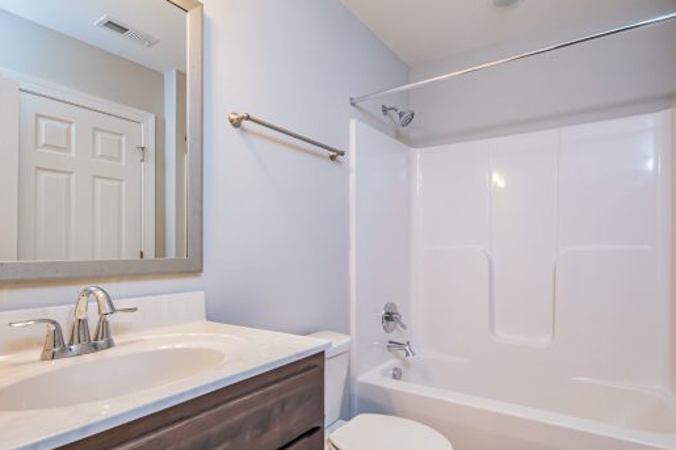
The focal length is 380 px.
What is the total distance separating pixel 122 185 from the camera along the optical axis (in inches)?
44.9

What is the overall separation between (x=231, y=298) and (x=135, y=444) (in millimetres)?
802

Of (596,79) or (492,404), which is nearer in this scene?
(492,404)

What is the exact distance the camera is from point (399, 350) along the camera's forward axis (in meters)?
2.24

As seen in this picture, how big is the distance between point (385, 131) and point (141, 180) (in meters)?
1.61

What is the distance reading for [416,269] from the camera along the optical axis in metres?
2.56

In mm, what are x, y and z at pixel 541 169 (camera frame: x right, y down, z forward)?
(1199, -323, 2169)

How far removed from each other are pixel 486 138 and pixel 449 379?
1546 mm

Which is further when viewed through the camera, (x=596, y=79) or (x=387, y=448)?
(x=596, y=79)

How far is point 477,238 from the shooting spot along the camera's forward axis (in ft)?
7.72

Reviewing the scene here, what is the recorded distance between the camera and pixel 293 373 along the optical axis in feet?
2.94

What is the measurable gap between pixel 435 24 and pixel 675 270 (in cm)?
181

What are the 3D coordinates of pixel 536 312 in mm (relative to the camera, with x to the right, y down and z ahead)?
(1161, 515, 2127)

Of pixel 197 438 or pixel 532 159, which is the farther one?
pixel 532 159

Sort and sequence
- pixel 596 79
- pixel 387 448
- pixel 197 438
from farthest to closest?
pixel 596 79 > pixel 387 448 > pixel 197 438

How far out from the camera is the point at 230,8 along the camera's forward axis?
1.44 m

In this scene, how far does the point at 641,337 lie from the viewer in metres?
1.84

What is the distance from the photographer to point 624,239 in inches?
75.7

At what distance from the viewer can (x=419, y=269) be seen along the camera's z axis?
255cm

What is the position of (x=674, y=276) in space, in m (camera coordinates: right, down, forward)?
(1.65, 0.25, 1.76)

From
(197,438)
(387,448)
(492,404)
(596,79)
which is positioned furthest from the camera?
(596,79)

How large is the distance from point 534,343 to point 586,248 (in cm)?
61

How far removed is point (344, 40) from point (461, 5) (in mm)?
645
